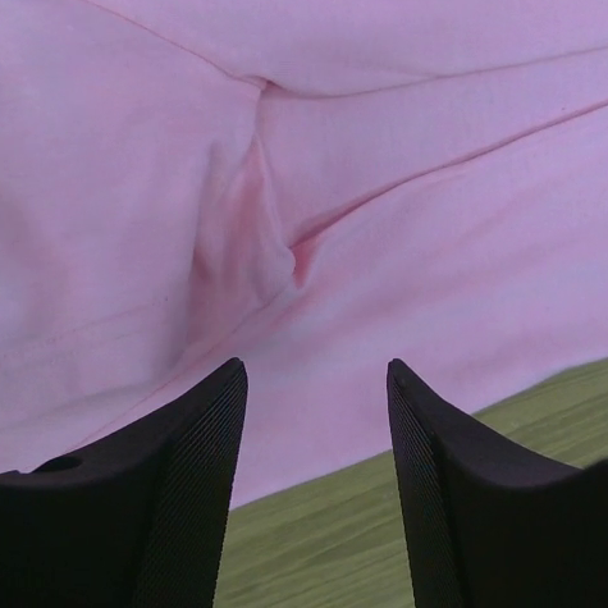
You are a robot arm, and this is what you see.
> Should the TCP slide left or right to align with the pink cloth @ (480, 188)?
right
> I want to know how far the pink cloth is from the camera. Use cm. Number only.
19.5
